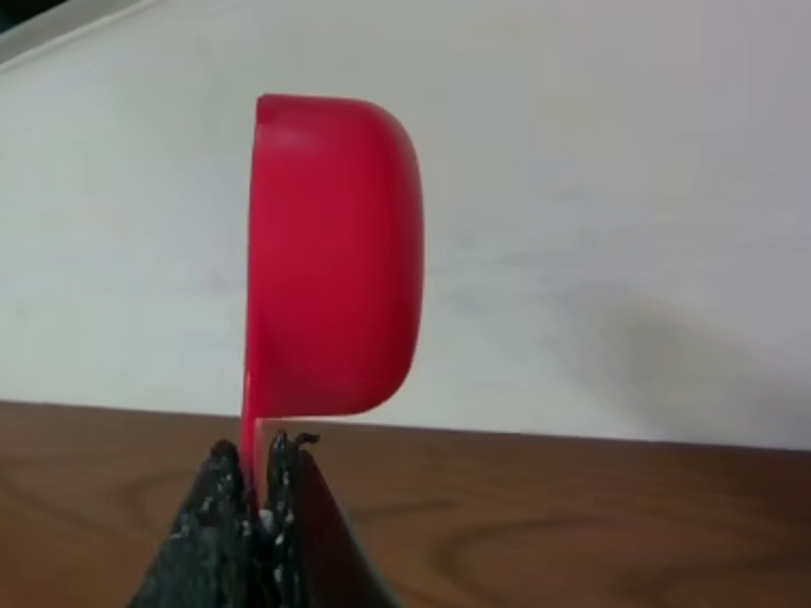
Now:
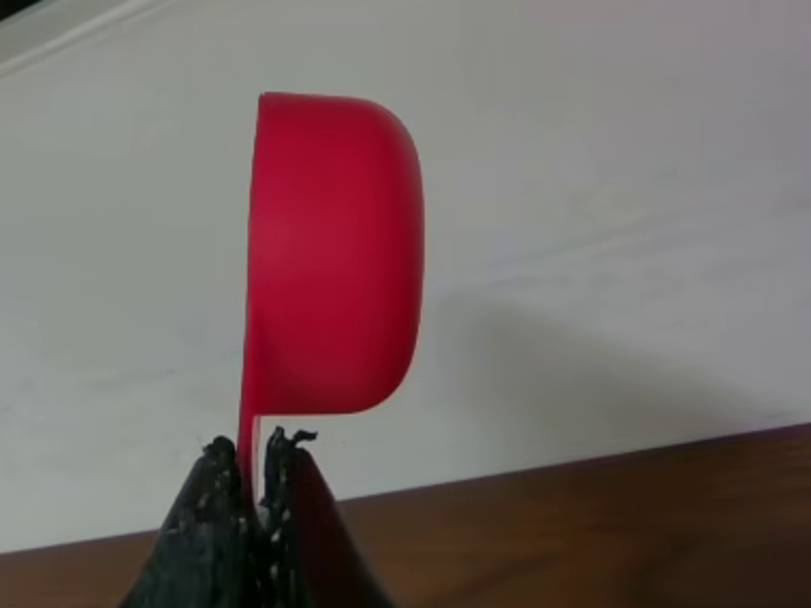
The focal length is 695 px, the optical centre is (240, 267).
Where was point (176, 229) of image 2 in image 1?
[467, 120]
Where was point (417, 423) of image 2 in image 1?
[706, 374]
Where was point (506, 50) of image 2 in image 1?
out of view
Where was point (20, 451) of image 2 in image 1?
hidden
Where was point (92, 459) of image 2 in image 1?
hidden
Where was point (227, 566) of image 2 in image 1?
on the gripper
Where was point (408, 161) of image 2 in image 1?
on the gripper
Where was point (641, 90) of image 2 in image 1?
out of view
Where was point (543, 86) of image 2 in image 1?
out of view
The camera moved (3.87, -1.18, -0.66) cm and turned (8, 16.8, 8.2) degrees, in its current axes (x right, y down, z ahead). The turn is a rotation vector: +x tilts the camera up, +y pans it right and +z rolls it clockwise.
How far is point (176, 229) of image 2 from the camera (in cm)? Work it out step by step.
In image 1: (467, 120)
Lens distortion: small
With the camera's turn undone = (467, 120) rotated by (-8, -16.8, -8.2) degrees = (239, 209)
Parallax in x = 239 - 176 = 63 px
Pixels from centre = 239 - 240 = -1 px
Depth = (focal length × move right - pixels from centre × move ahead) / parallax = (695 × 3.87 - (-1) × (-0.66)) / 63 = (2689.65 - 0.66) / 63 = 2688.99 / 63 = 42.7 cm
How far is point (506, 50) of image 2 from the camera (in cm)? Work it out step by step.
In image 1: out of view, so can't triangulate
Estimated depth ≈ 33.6 cm
